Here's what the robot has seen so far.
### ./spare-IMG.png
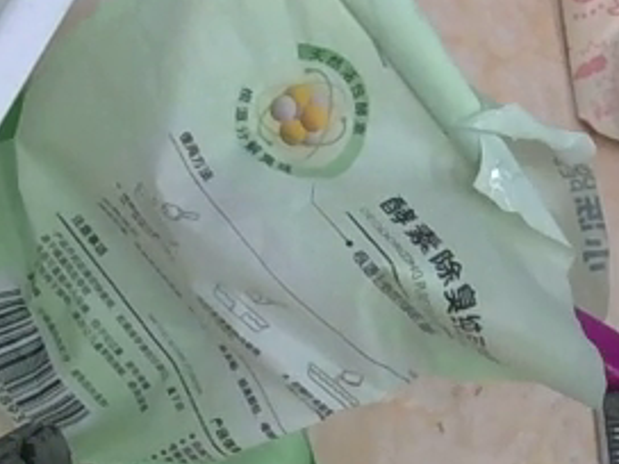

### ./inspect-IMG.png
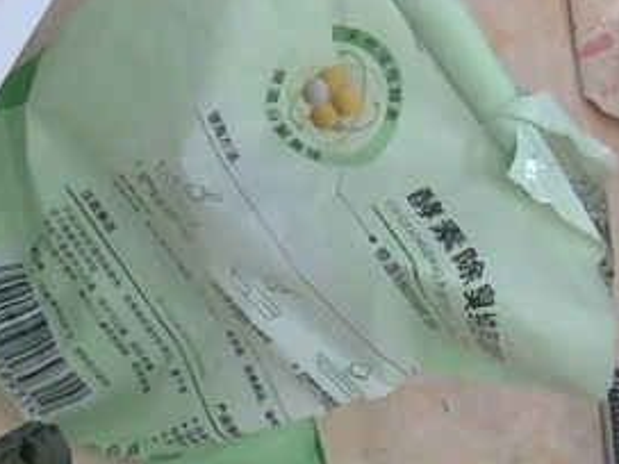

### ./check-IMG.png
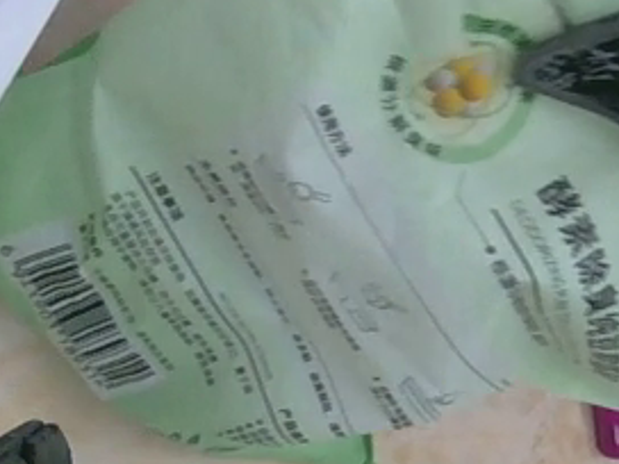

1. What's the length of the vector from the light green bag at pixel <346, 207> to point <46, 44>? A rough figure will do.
21 centimetres.
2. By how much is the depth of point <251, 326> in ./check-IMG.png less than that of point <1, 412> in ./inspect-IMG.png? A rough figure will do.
6 centimetres.
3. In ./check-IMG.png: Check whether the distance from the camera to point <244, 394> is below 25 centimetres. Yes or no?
No.
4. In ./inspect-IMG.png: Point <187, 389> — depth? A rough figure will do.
36 centimetres.
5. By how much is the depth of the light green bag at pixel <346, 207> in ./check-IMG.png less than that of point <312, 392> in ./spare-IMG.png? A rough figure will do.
5 centimetres.
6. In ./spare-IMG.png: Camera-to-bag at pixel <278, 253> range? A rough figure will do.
34 centimetres.
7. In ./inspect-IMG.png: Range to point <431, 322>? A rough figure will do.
35 centimetres.
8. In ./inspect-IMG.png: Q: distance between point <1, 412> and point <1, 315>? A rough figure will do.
6 centimetres.
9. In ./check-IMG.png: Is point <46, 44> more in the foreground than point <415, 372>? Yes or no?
No.
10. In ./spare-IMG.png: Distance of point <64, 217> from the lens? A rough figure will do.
37 centimetres.
